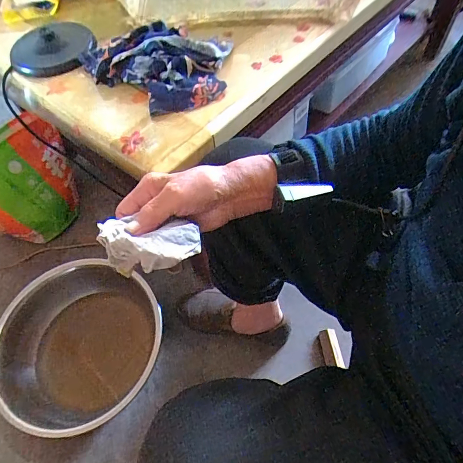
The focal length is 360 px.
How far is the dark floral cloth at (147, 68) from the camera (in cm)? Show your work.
Opposite edges: (83, 54), (221, 96)
True span ≈ 23.9 cm
Span in pixels = √((221 - 83)² + (96 - 54)²) = 144 px
Distance from the camera = focal length · true span / span in pixels = 360 · 23.9 / 144 = 59.8 cm
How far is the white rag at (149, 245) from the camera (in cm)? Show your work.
Opposite edges: (96, 240), (198, 228)
True span ≈ 11.1 cm
Span in pixels = √((198 - 96)² + (240 - 228)²) = 103 px
Distance from the camera = focal length · true span / span in pixels = 360 · 11.1 / 103 = 38.8 cm
